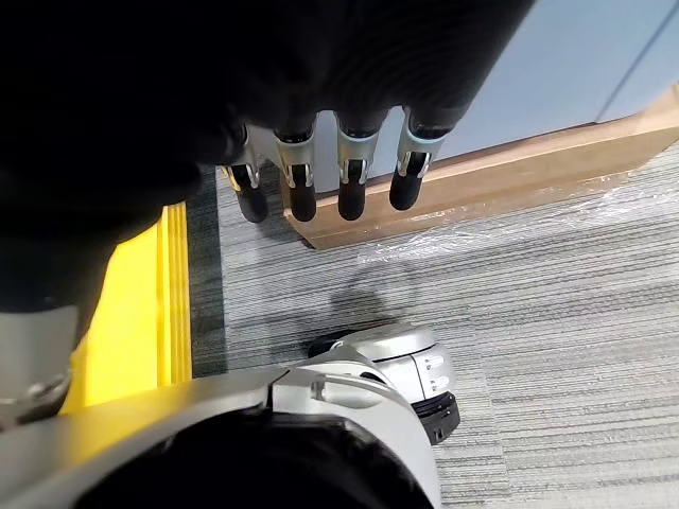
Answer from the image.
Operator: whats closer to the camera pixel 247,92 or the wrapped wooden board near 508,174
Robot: pixel 247,92
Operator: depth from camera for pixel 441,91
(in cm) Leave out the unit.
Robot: 6.5
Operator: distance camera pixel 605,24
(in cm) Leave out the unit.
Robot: 21.0
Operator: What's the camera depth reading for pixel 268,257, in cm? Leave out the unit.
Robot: 61.3
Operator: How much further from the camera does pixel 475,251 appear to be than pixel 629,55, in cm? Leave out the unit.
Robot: 27.8
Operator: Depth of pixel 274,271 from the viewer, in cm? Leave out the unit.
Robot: 60.3
